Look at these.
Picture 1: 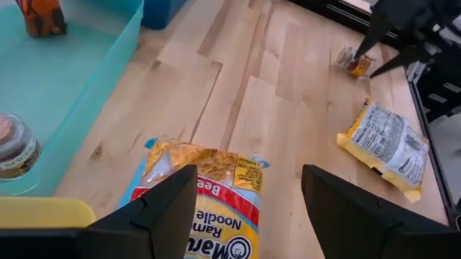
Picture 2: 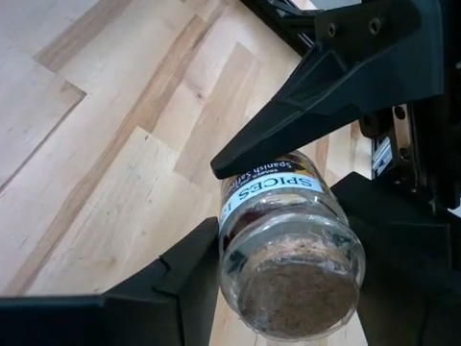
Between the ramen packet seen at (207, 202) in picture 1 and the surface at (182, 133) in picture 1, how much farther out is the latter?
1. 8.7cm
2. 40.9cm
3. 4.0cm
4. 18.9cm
1. 8.7cm
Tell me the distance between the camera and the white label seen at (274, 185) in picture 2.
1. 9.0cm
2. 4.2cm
1. 9.0cm
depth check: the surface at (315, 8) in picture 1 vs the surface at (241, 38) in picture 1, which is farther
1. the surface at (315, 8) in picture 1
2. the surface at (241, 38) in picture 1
1. the surface at (315, 8) in picture 1
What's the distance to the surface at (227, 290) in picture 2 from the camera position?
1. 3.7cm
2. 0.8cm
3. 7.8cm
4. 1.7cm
3. 7.8cm
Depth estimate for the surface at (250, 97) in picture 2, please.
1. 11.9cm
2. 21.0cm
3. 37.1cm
3. 37.1cm
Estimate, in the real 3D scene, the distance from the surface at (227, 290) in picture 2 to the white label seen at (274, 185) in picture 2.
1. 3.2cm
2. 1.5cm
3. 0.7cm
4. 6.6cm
1. 3.2cm
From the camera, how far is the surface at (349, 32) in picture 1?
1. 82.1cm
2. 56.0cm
2. 56.0cm
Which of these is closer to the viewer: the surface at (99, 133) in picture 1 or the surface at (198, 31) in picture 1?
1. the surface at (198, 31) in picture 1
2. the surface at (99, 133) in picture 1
2. the surface at (99, 133) in picture 1
